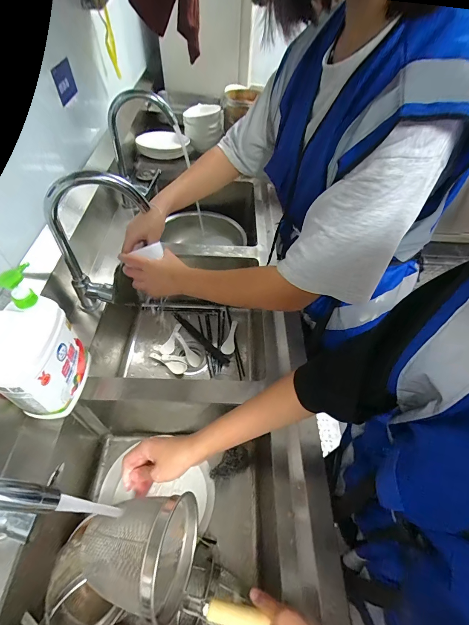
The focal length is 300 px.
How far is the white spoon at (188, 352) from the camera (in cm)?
96.4
